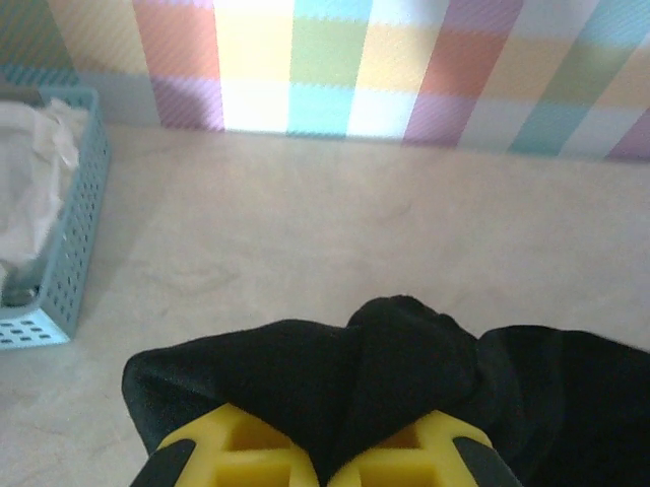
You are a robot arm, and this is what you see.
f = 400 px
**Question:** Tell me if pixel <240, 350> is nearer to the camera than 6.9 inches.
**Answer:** yes

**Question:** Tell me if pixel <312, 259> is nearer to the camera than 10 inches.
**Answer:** no

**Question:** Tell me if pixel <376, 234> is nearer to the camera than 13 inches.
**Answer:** no

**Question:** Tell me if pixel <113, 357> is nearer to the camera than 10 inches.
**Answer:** no

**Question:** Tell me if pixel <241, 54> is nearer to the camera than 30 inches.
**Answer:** yes

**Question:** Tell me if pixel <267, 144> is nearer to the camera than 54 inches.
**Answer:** yes

